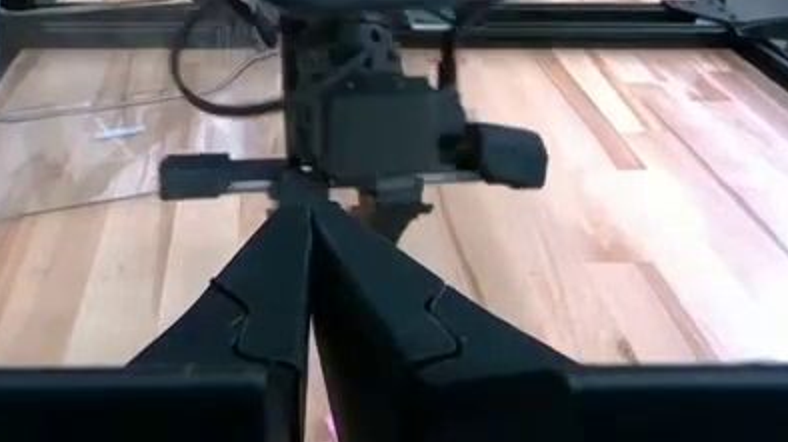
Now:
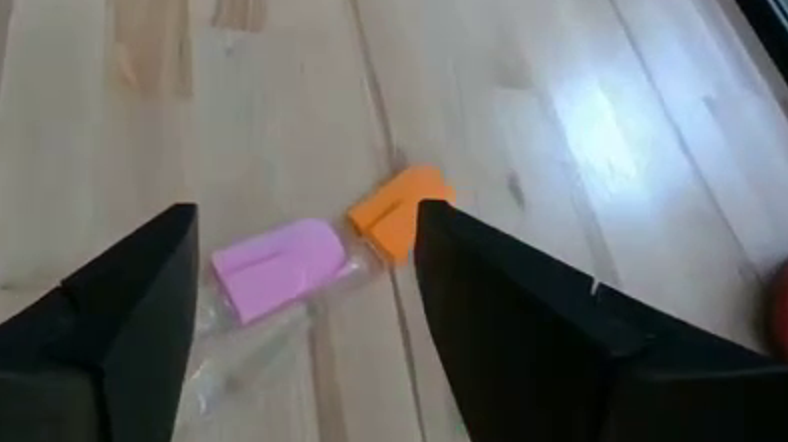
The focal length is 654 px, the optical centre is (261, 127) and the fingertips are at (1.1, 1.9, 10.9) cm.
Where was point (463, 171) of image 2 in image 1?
[566, 337]
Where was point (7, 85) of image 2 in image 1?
[164, 301]
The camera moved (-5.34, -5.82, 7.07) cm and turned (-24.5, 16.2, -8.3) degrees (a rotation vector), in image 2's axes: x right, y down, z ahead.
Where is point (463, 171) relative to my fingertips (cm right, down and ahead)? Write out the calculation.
Same point in image 1: (566, 337)
Lens distortion: small
Without the rotation = (566, 337) rotated by (24.5, -16.2, 8.3) degrees = (342, 68)
Parallax in x = 342 - 463 = -121 px
Pixels from centre = 342 - 261 = 81 px
Depth = (focal length × move right - pixels from centre × move ahead) / parallax = (654 × (-5.34) - 81 × 7.07) / (-121) = (-3492.36 - 572.67) / (-121) = -4065.03 / (-121) = 33.6 cm
Right of the camera = (x - centre x) × depth / focal length = (463 - 261) × 33.6 / 654 = 10.4 cm
Down from the camera = (y - centre y) × depth / focal length = (171 - 127) × 33.6 / 654 = 2.3 cm
From the fingertips = (right, down, depth) - fingertips = (10.4, 2.3, 33.6) - (1.1, 1.9, 10.9) = (9.3, 0.4, 22.7) cm
Between the fingers? no
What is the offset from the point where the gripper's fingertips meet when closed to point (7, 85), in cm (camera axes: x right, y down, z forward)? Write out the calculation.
Same point in image 1: (164, 301)
Lens distortion: small
Without the rotation = (164, 301) rotated by (24.5, -16.2, 8.3) degrees = (-43, -13)
Parallax in y = -13 - 85 = -98 px
Pixels from centre = -13 - 127 = -140 px
Depth = (focal length × move down - pixels from centre × move ahead) / parallax = (654 × (-5.82) - (-140) × 7.07) / (-98) = (-3806.28 - (-989.8)) / (-98) = -2816.48 / (-98) = 28.7 cm
Right of the camera = (x - centre x) × depth / focal length = (7 - 261) × 28.7 / 654 = -11.1 cm
Down from the camera = (y - centre y) × depth / focal length = (85 - 127) × 28.7 / 654 = -1.8 cm
From the fingertips = (right, down, depth) - fingertips = (-11.1, -1.8, 28.7) - (1.1, 1.9, 10.9) = (-12.2, -3.7, 17.8) cm
Between the fingers? no
